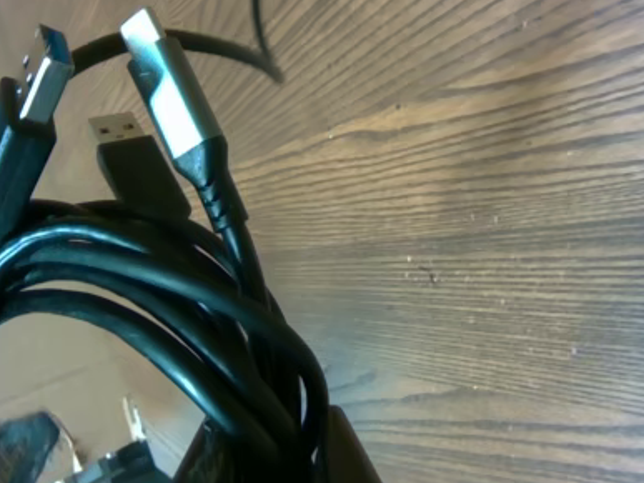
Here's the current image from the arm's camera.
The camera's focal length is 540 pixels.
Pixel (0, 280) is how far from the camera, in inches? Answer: Maybe 3.8 in.
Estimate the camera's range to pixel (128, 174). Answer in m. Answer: 0.117 m from the camera.
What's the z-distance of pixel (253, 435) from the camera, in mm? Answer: Estimated at 85 mm.
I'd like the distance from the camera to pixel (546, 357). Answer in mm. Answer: I'd say 266 mm.
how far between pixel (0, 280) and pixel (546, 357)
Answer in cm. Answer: Roughly 24.3 cm in a straight line.
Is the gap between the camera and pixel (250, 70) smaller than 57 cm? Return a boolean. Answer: true
